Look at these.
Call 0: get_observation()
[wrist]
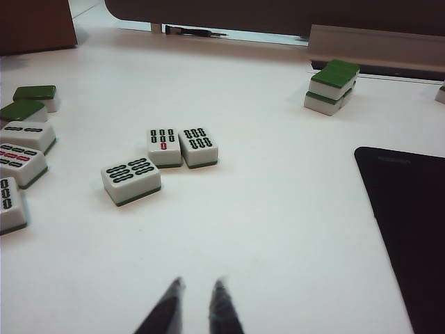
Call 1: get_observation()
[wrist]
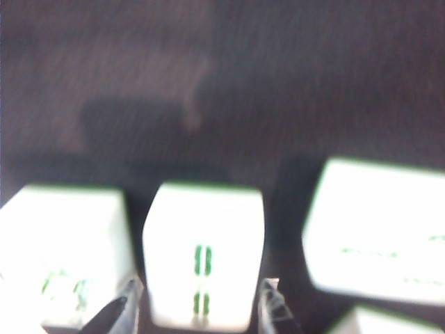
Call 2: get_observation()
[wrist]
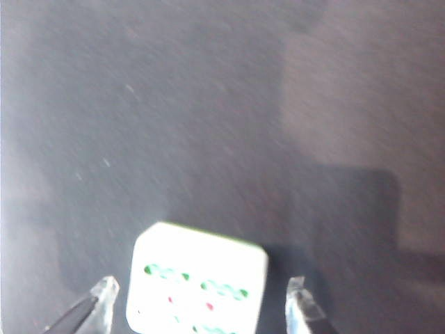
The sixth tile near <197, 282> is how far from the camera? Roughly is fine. 0.11 meters
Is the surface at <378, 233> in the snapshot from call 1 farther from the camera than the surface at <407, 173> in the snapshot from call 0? no
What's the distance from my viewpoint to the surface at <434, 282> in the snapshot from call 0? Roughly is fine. 0.24 meters
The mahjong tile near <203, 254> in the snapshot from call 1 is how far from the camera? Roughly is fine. 0.09 meters
